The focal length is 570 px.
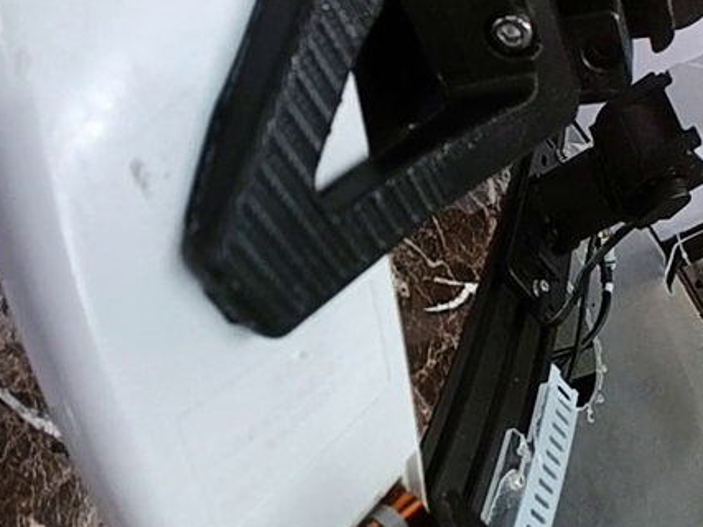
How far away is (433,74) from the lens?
92mm

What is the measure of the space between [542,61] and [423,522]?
3.18 inches

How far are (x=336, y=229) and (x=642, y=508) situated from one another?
0.478m

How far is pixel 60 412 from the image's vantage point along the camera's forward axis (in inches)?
2.00

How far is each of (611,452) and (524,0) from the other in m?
0.413

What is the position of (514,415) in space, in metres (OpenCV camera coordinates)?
(0.103, 0.095, 0.337)

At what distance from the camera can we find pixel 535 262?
1.302ft

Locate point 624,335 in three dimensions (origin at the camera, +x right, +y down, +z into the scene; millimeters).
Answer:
(253, 68, 480)

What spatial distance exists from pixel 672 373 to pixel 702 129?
333 mm

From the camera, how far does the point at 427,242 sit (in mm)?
341

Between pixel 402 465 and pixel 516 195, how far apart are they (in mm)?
372

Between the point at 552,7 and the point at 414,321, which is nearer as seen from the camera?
the point at 552,7

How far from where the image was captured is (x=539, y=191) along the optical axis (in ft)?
1.403

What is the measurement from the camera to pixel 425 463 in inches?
10.95

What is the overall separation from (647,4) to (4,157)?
0.110 metres

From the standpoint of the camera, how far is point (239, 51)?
0.058 metres

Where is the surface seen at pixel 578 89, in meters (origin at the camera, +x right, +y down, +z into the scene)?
(0.043, -0.032, 0.097)

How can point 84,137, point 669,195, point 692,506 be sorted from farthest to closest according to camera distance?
point 692,506, point 669,195, point 84,137

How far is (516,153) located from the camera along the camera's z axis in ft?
0.292

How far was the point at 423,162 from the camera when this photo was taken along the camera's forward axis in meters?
0.074

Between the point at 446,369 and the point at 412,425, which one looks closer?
the point at 412,425

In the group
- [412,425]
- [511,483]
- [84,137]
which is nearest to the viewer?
[84,137]

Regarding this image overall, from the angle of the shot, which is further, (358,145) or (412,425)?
(412,425)
